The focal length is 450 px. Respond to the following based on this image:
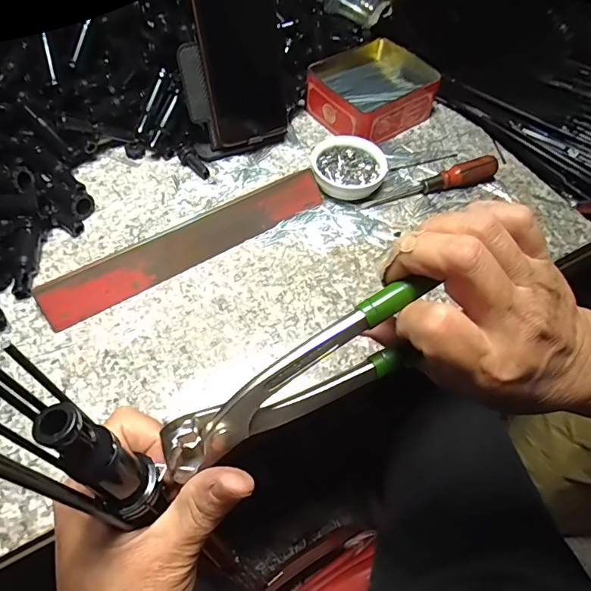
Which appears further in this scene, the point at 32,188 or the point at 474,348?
the point at 32,188

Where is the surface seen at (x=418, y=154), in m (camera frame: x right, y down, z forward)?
(0.135, -0.154, 0.495)

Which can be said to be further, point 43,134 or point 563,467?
point 563,467

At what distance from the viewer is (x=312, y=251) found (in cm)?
41.2

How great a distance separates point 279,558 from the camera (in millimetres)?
973

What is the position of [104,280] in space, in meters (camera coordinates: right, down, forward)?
(-0.154, -0.012, 0.365)

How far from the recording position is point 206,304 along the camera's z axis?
374mm

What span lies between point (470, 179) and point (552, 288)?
281 mm

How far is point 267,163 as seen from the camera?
475 millimetres

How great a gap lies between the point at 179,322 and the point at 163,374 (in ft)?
0.15

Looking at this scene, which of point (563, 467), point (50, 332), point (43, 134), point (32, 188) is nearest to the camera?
point (50, 332)

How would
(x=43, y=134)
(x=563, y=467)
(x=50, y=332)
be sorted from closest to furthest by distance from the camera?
(x=50, y=332), (x=43, y=134), (x=563, y=467)

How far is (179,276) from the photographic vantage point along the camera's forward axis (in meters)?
0.39

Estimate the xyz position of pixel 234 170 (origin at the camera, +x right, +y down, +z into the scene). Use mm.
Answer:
(-63, -128, 465)

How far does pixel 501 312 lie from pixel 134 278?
0.954 feet

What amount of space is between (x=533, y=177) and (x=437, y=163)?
0.10m

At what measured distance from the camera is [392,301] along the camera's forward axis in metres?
0.20

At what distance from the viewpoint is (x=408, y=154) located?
49.5 cm

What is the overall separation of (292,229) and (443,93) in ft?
0.96

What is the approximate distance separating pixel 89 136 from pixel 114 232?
0.11 meters

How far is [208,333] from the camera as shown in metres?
0.36

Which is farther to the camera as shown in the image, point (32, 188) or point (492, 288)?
point (32, 188)

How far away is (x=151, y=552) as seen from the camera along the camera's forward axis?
181 mm
